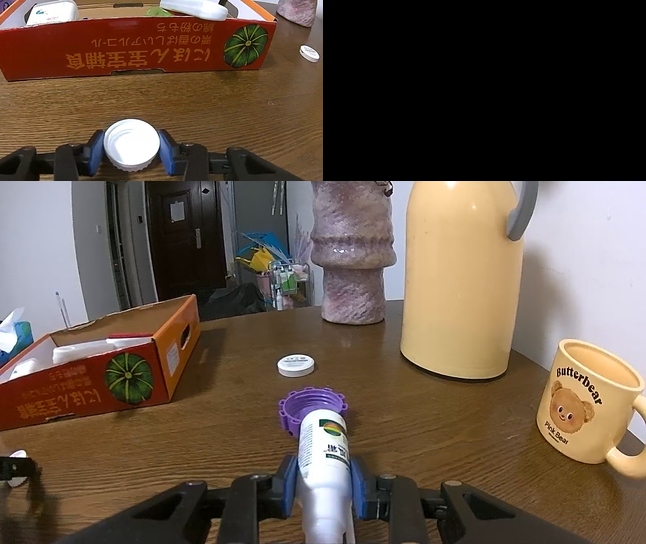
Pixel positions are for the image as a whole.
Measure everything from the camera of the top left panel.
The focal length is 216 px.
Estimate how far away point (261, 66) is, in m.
0.249
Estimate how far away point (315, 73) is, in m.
0.241
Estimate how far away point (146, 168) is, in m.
0.150
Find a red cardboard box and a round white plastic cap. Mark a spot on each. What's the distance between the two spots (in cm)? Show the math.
Red cardboard box: pixel (133, 56), depth ≈ 21.9 cm
Round white plastic cap: pixel (131, 145), depth ≈ 14.2 cm
Difference across the image ≈ 6.9 cm
Depth difference = 21.9 - 14.2 = 7.7 cm
Total distance = √(difference across the image² + depth difference²) = √(6.9² + 7.7²) = 10.3 cm
